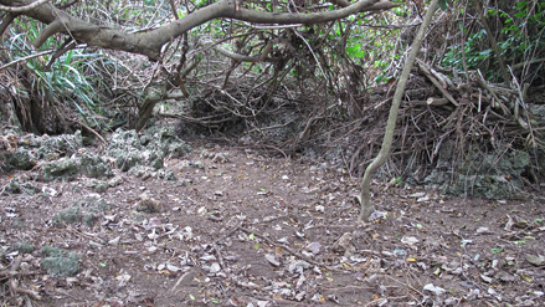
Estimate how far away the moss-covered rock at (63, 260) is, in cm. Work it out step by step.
Endpoints: (41, 262), (81, 262)
Actual span ~ 21.6 cm
Span in the image = 81 - 41 = 40 px
Focal length ~ 440 px
Distance = focal length * actual span / span in the image = 440 * 21.6 / 40 = 237.6 cm
